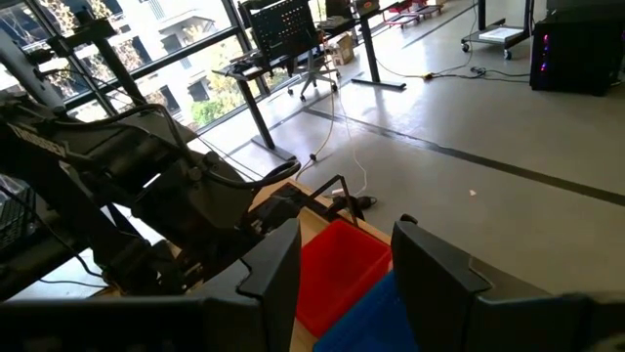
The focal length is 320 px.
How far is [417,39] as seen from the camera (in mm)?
4307

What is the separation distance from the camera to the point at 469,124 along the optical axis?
94.54 inches

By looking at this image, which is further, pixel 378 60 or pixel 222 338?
pixel 378 60

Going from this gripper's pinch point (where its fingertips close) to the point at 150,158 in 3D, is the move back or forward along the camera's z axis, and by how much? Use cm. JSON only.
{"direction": "forward", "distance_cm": 22.7}

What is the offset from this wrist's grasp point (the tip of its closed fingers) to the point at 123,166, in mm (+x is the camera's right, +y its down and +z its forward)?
(-213, -29, 218)

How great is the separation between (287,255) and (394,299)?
1.299 feet

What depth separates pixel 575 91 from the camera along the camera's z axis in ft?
7.61

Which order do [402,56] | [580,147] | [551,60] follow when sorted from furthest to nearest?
[402,56]
[551,60]
[580,147]

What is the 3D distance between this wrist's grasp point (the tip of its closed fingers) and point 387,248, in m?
0.37

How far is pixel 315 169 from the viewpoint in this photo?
253.9cm

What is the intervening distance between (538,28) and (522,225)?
163.9cm

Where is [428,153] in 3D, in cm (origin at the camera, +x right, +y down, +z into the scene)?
(78.8, -17.0, 227.5)

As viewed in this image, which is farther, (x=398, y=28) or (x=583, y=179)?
(x=398, y=28)

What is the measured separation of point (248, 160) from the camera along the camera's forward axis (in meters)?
3.01

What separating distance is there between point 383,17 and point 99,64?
12.966ft

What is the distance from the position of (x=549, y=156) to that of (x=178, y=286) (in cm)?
208.9

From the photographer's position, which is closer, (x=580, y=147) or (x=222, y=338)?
(x=222, y=338)

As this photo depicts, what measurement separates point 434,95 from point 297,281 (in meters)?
3.16

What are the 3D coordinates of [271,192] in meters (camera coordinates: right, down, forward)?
(-0.121, 0.040, 0.833)

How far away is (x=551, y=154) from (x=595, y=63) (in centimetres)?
84.8

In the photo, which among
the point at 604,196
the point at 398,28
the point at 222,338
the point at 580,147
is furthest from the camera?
the point at 398,28

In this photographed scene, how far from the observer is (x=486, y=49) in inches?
134.75

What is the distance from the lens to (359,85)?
3652 millimetres

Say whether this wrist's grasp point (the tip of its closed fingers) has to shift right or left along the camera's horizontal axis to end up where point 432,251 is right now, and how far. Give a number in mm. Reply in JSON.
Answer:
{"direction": "right", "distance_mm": 18}

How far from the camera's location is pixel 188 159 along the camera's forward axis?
1.126ft

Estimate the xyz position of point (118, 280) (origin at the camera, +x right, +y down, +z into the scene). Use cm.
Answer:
(-36.0, 18.6, 56.6)

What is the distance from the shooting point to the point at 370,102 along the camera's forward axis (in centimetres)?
322.1
